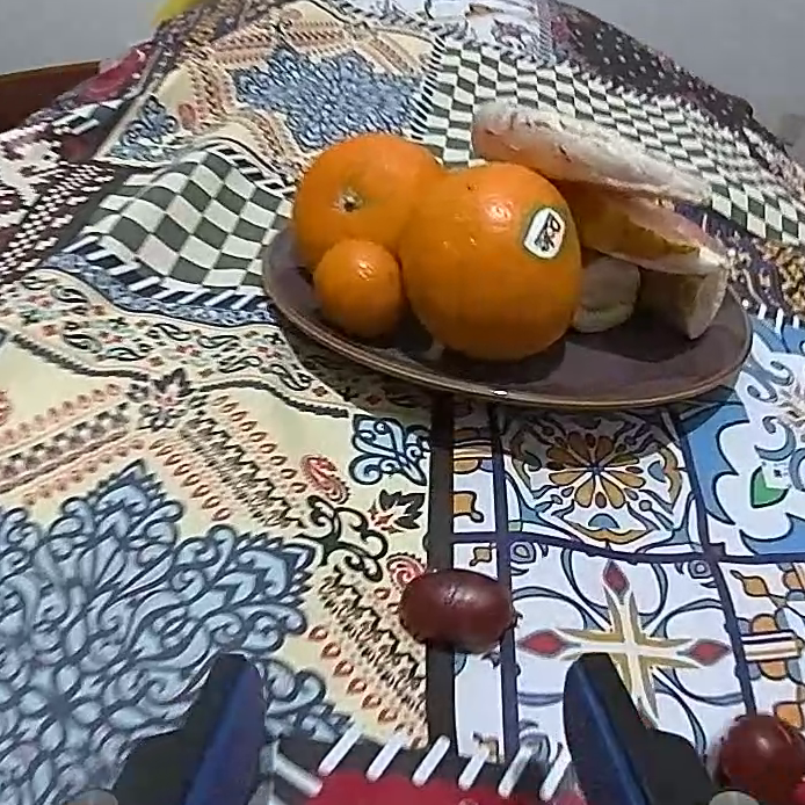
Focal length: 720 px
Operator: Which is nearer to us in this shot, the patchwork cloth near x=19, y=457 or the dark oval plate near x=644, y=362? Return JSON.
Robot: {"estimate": "patchwork cloth"}
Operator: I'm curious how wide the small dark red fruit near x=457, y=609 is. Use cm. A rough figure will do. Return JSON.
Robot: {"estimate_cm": 2}
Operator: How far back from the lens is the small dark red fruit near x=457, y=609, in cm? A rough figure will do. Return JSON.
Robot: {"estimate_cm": 17}
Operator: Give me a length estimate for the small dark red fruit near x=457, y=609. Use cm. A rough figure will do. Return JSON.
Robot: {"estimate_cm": 3}
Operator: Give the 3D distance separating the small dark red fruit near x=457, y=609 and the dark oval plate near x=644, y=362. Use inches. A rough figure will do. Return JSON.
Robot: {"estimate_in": 5}
